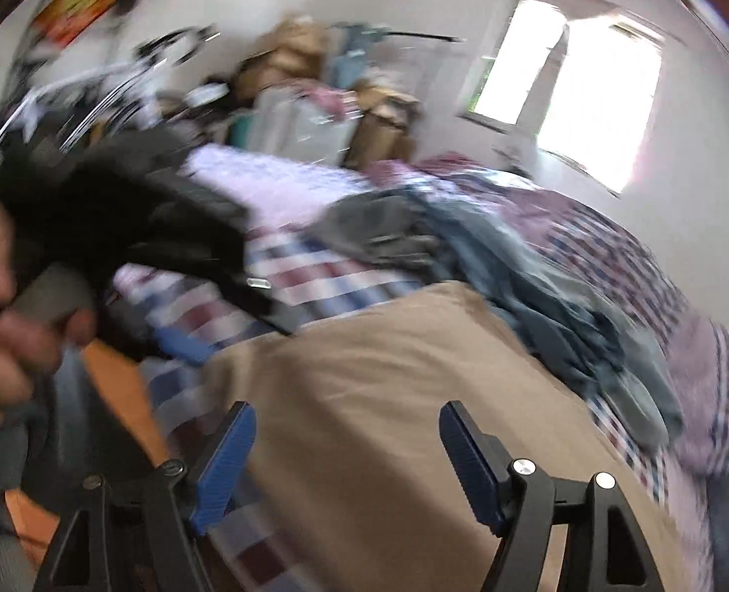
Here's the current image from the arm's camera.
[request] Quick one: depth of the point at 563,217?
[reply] 84.3 centimetres
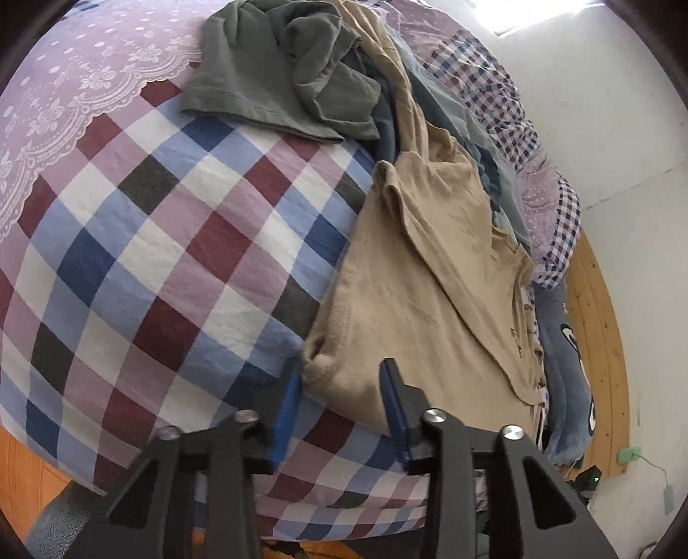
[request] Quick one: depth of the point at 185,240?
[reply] 9.8 centimetres
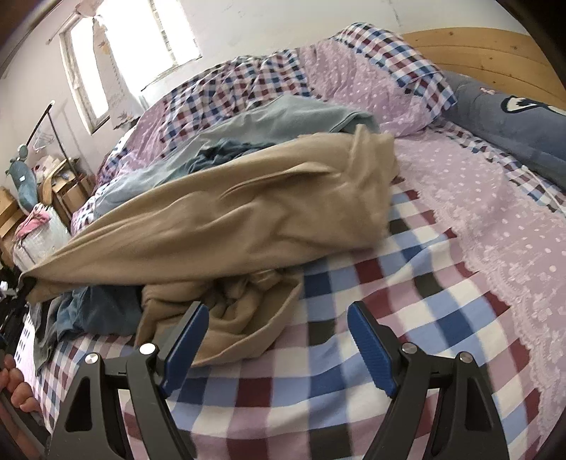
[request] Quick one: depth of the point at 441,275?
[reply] 14.9 centimetres
